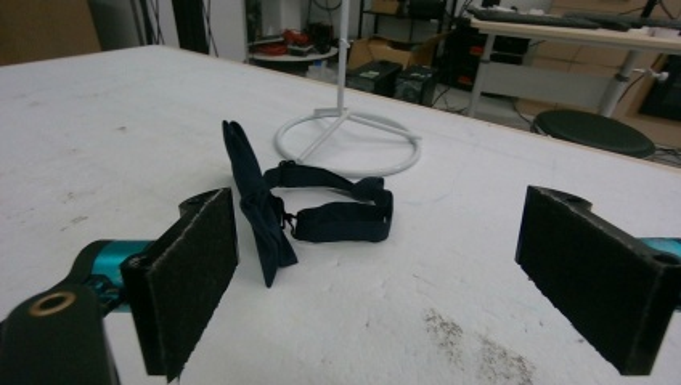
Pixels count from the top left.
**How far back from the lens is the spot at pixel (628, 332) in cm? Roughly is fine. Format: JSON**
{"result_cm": 7}

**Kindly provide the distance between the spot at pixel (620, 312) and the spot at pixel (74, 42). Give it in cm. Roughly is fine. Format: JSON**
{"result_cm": 223}

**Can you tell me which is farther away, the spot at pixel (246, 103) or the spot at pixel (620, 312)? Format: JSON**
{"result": "spot at pixel (246, 103)"}

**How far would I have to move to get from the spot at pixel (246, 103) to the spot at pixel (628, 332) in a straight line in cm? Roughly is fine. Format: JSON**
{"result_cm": 40}

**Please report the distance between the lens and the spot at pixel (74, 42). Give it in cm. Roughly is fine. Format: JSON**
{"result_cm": 168}

